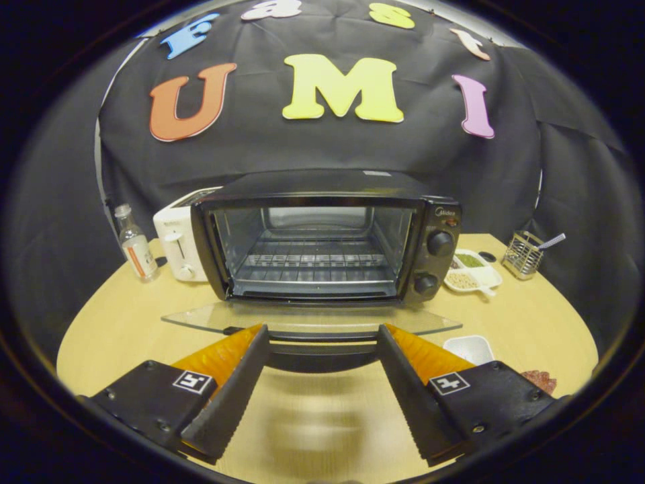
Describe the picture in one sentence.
A two-fingered gripper is in front of a black toaster oven on a light wooden table, with a white toaster, a bottle and small dishes around it and colourful letters on a black cloth behind.
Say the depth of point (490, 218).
I'd say 25.9 inches.
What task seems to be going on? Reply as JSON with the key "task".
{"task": "opening or closing the toaster oven door"}
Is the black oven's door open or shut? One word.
Open
